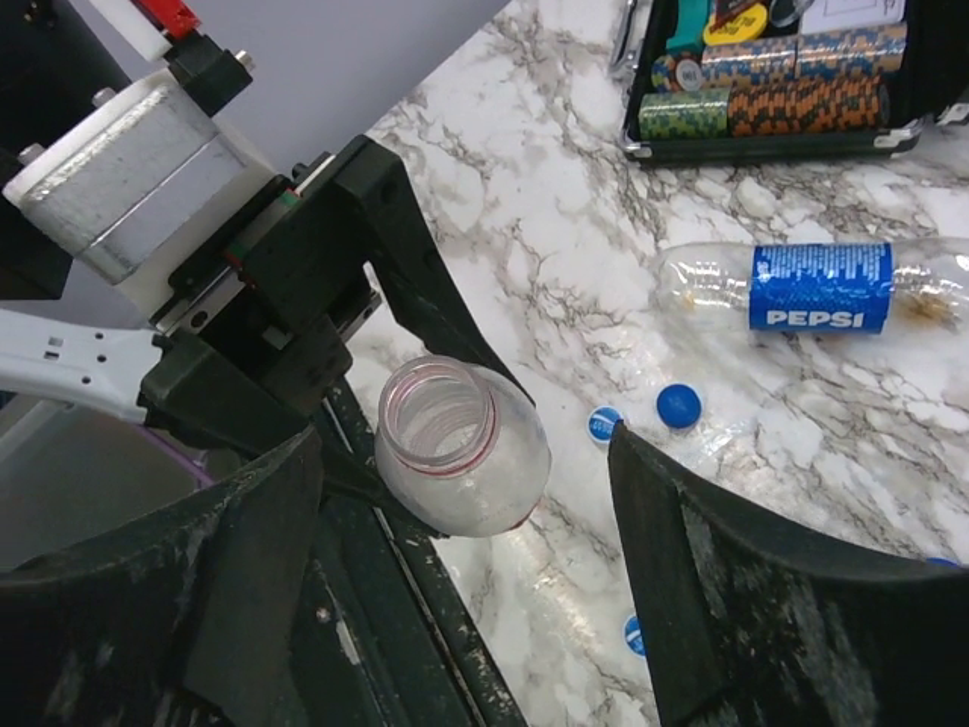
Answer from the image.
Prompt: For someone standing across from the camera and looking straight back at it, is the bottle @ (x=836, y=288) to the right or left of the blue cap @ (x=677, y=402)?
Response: left

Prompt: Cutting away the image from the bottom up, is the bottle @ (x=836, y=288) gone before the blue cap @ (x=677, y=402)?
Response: no

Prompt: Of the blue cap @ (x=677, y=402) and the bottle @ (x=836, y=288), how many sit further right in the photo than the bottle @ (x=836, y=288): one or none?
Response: none

